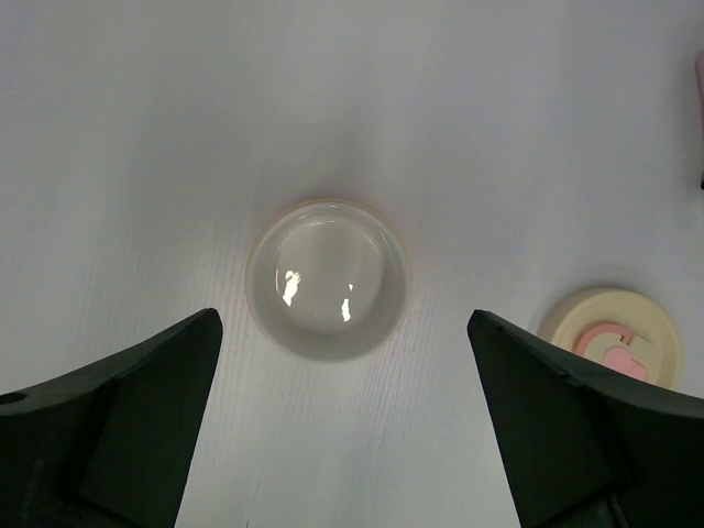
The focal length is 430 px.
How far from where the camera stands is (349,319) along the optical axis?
0.34 metres

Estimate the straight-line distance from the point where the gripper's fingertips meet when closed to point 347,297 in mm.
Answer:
186

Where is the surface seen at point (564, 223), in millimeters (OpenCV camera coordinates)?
(173, -36, 350)

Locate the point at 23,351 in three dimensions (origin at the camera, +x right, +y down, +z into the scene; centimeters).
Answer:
(-25.2, 6.4, 32.3)

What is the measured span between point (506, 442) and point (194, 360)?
92mm

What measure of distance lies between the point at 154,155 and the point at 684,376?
47.3 centimetres

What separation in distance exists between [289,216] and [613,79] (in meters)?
0.29

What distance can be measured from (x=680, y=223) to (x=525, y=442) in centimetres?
35.2

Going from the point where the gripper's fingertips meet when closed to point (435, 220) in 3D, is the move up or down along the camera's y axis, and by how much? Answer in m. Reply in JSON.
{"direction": "up", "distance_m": 0.057}

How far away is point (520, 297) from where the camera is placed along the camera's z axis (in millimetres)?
350

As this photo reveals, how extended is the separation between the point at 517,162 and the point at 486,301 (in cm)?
11.5

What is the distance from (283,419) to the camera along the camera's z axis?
34.0 centimetres

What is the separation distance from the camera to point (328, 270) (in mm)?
333

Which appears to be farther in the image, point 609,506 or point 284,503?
point 284,503

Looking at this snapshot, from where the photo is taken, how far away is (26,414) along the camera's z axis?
63mm

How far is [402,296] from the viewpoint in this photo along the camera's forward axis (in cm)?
33.6

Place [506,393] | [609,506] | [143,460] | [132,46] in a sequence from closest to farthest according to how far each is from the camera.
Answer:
[609,506] < [143,460] < [506,393] < [132,46]

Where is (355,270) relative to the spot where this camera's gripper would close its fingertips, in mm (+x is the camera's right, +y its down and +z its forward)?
(4, -18, 186)

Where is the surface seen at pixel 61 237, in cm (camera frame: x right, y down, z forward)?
(-22.2, -2.3, 32.1)

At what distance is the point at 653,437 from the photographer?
0.06m

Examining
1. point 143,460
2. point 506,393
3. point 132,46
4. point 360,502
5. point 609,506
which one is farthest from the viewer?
point 360,502

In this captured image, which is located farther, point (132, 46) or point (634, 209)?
point (634, 209)

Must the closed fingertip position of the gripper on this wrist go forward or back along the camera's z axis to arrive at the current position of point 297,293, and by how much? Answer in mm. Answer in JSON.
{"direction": "forward", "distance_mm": 182}

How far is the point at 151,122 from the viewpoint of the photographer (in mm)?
322

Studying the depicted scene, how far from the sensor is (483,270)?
346 mm

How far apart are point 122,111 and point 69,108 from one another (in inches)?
1.52
